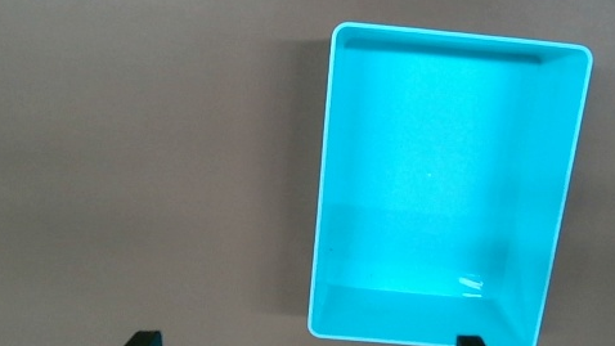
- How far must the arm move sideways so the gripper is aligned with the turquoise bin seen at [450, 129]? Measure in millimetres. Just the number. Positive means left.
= -128
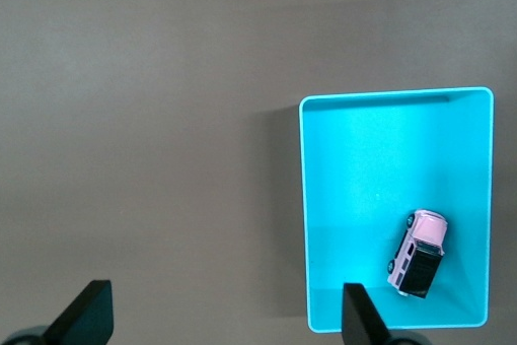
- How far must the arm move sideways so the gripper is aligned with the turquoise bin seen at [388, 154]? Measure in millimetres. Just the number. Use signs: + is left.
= -199
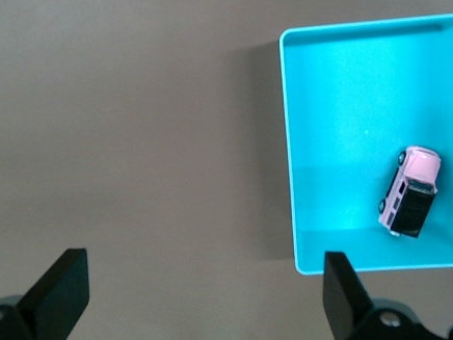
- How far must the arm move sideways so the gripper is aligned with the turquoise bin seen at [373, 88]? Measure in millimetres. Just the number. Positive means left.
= -203
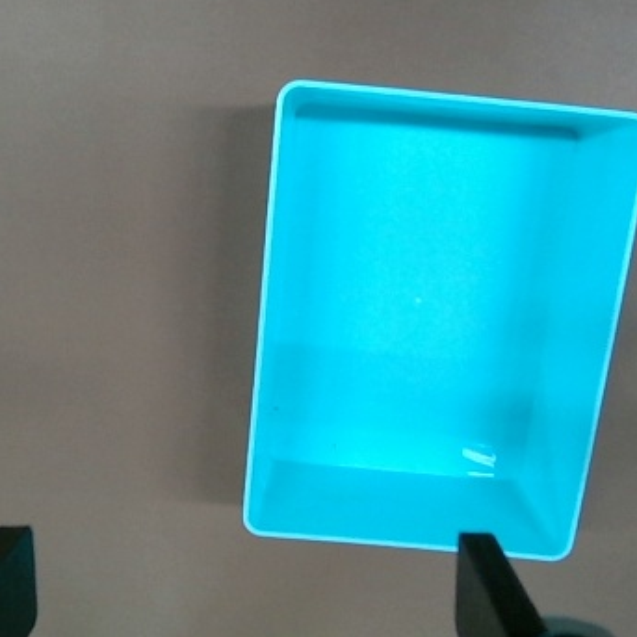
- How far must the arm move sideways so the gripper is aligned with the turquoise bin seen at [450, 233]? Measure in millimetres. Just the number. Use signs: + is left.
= -128
